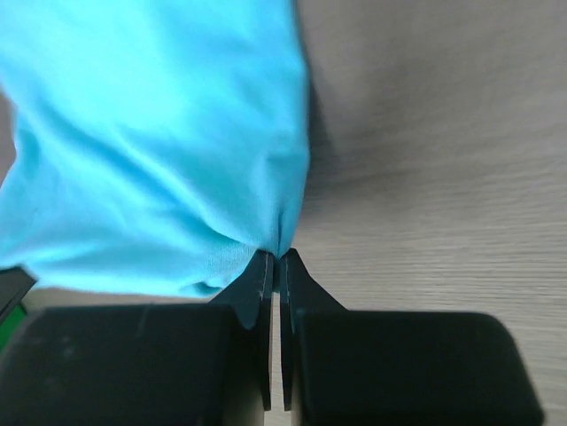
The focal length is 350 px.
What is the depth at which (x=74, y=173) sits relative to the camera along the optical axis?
0.731 feet

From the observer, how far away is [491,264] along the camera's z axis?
154mm

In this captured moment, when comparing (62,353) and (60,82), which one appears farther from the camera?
(60,82)

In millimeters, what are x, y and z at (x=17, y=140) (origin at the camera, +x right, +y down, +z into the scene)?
(-185, -50, 237)

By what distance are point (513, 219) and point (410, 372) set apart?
0.14m

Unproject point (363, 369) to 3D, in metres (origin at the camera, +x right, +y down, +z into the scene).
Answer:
(0.007, 0.014, 0.031)

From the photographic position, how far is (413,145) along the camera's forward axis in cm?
14.7

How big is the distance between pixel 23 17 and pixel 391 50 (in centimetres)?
21.6

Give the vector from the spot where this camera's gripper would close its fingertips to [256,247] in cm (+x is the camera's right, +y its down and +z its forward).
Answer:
(-1.1, -0.2, 1.6)

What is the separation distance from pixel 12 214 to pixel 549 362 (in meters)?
0.32

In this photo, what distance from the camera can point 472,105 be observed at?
13.1cm

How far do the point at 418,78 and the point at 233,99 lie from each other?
3.30 inches

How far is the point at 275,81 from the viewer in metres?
0.16

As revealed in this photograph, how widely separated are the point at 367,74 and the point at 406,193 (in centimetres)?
5.5

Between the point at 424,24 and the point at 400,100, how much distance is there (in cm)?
2.8

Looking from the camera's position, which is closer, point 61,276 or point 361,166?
point 361,166

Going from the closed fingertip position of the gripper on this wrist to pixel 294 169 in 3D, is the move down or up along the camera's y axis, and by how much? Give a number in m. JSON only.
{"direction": "up", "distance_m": 0.038}

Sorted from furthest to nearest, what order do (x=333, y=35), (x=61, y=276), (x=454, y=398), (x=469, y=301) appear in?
1. (x=61, y=276)
2. (x=469, y=301)
3. (x=333, y=35)
4. (x=454, y=398)

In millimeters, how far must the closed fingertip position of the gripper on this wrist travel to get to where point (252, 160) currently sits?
50

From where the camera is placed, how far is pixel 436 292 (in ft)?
0.56

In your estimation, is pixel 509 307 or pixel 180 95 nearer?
pixel 509 307

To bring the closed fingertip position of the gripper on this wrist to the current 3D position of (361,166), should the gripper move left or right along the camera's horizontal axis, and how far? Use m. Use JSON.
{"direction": "right", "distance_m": 0.039}

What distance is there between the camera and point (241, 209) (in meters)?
0.17

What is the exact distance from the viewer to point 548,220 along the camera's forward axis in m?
0.14

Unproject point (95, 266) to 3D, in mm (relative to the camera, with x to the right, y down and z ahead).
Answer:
(-114, 32, 206)

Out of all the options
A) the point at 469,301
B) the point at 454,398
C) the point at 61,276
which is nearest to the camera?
the point at 454,398

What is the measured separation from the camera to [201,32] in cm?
16.1
